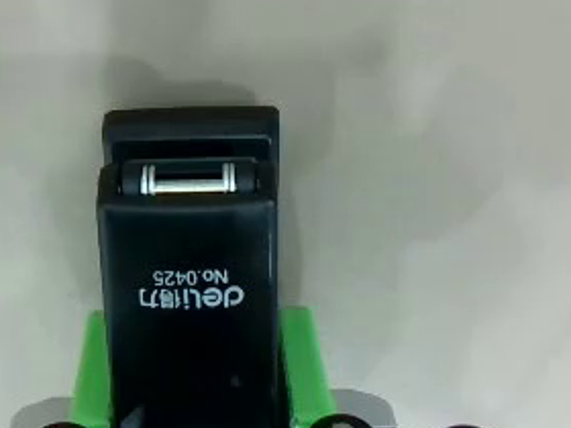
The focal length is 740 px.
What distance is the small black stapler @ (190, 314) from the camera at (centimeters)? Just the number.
11.4
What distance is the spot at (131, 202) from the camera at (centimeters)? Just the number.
10.8
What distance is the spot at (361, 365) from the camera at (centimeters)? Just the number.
18.1
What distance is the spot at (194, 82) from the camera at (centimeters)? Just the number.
13.7
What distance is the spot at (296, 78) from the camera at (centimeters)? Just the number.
13.9
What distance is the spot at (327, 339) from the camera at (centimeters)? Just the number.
17.5
